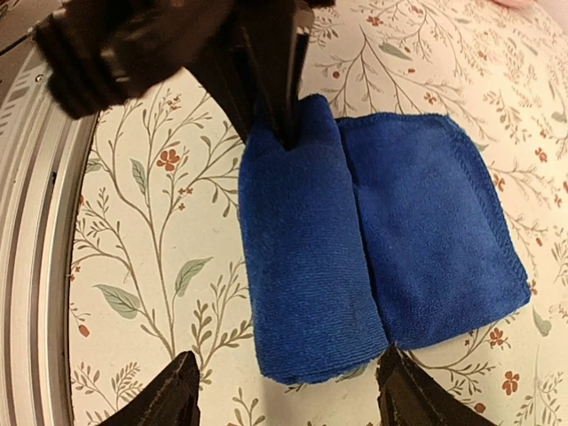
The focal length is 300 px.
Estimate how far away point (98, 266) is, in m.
0.158
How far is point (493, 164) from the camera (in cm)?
19.7
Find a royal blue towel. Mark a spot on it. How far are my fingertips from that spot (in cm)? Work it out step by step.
Where the fingertips would meet: pixel (289, 365), depth ≈ 9.3 cm
Royal blue towel: pixel (316, 321), depth ≈ 10.6 cm
Forward = object depth - fingertip depth = 10.6 - 9.3 = 1.3 cm
Right of the fingertips ≈ 1.0 cm
Down from the fingertips ≈ -1.2 cm
Straight-line distance = √(forward² + right² + down²) = √(1.3² + 1.0² + (-1.2)²) = 2.0 cm
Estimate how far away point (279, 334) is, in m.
0.106
